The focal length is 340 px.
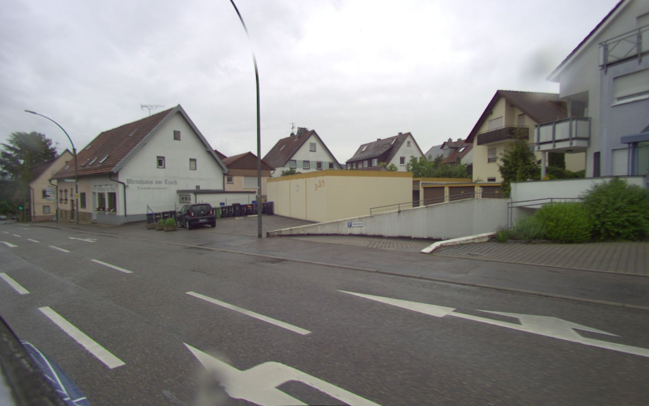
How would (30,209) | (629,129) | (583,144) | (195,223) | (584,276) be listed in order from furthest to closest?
(30,209) > (195,223) > (583,144) > (629,129) > (584,276)

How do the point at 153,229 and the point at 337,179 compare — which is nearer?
the point at 337,179

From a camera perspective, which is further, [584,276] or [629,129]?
[629,129]

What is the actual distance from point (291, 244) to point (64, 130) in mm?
31040

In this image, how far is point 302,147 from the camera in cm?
4540

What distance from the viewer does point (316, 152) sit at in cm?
4670

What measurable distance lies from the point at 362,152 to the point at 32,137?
69.5 meters

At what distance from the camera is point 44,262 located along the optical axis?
9866mm

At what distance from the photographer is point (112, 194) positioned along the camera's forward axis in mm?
28992

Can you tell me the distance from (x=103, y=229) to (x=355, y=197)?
750 inches

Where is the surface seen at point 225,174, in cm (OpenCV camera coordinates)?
(-983, -281, 3514)

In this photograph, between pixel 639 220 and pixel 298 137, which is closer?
pixel 639 220

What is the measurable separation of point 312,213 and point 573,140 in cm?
1369

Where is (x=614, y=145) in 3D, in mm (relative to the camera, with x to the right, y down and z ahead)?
(12084, -2226, 13804)

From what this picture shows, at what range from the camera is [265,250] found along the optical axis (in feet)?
36.1

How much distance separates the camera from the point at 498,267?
7.19m

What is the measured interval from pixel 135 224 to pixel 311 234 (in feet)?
67.0

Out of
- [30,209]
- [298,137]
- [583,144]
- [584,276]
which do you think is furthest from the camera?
[30,209]

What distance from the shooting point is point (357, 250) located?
10.0 metres

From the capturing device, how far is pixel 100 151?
1440 inches

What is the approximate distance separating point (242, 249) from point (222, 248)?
1019 mm

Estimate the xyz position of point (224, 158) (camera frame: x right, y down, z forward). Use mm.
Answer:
(-11885, -5313, 42271)

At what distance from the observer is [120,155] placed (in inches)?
1162
